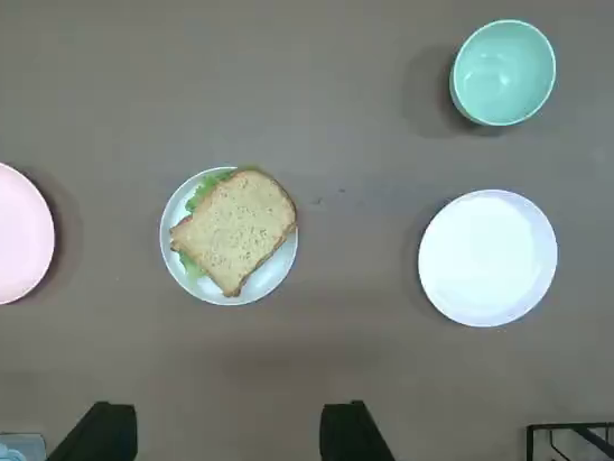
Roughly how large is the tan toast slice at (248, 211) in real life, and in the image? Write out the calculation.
Real size ≈ 13.9 cm
Opposite edges: (201, 266), (275, 181)
Size in the image = sqrt((275 - 201)^2 + (266 - 181)^2) = 113 px
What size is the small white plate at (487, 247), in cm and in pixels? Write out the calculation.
Real size ≈ 18.2 cm
Opposite edges: (434, 303), (541, 213)
Size in the image = sqrt((541 - 434)^2 + (303 - 213)^2) = 140 px
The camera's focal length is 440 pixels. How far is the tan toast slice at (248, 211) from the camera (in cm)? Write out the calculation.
Distance = focal length * real size / size in the image = 440 * 13.9 / 113 = 54.1 cm
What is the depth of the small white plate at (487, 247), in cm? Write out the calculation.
Distance = focal length * real size / size in the image = 440 * 18.2 / 140 = 57.2 cm
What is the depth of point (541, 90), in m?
0.53
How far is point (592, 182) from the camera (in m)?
0.57
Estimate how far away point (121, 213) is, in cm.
60.1
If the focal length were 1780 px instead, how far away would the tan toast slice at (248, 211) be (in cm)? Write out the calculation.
Distance = focal length * real size / size in the image = 1780 * 13.9 / 113 = 219.0 cm
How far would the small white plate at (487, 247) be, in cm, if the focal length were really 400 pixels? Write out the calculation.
Distance = focal length * real size / size in the image = 400 * 18.2 / 140 = 52.0 cm
